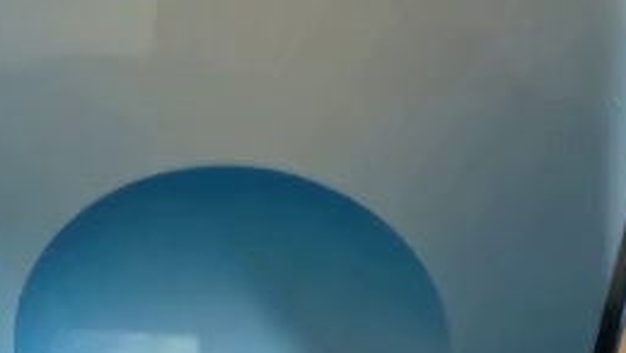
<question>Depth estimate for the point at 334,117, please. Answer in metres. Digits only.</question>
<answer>0.070</answer>
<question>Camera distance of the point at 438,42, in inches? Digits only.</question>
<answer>2.7</answer>
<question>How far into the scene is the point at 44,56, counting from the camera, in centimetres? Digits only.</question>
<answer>6.6</answer>
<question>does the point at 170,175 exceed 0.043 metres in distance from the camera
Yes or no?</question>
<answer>yes</answer>
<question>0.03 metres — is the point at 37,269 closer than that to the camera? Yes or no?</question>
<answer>no</answer>
